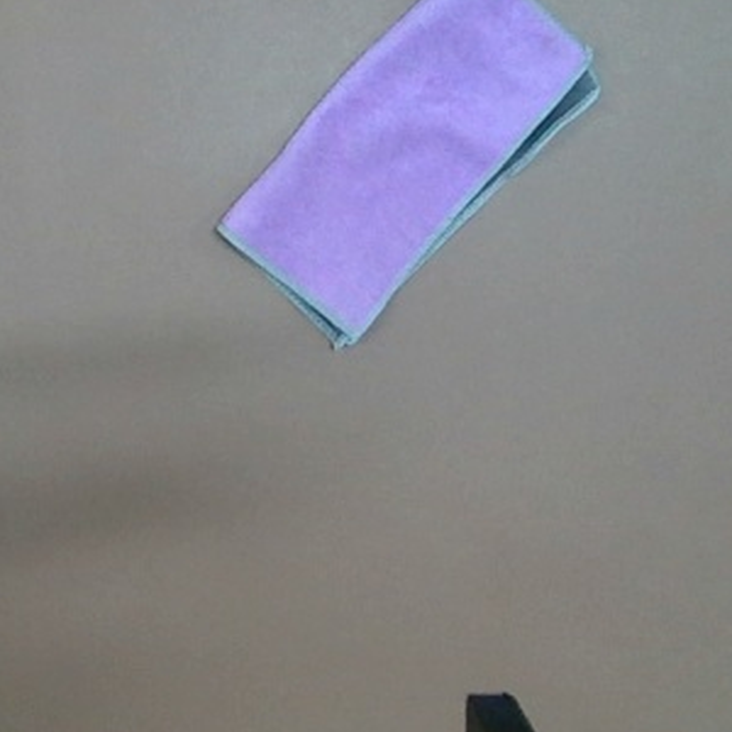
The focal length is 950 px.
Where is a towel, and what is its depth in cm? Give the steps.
Position in the image: (413, 142)
Edge pixels: (277, 281), (542, 11)
Apparent span = sqrt((542 - 277)**2 + (281 - 11)**2) = 378 px
Physical span ~ 23.7 cm
Distance = focal length * physical span / apparent span = 950 * 23.7 / 378 = 59.6 cm
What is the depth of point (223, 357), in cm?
62.7
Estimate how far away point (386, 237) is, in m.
0.61
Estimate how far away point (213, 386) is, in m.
0.63
